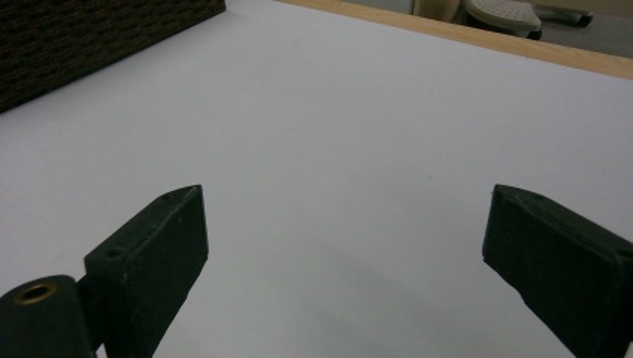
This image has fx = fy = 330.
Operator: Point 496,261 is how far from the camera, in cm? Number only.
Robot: 9.3
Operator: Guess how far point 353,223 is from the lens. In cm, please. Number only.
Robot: 21.9
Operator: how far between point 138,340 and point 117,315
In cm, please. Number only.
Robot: 0.7
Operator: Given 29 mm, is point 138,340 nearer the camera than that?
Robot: nope
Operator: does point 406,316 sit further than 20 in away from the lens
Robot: nope
